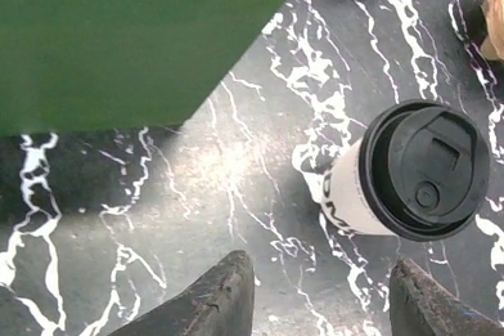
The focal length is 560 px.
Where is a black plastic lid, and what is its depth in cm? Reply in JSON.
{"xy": [423, 148], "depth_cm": 33.1}
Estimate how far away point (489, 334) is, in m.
0.091
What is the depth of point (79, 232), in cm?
36.6
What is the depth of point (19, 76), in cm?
22.9
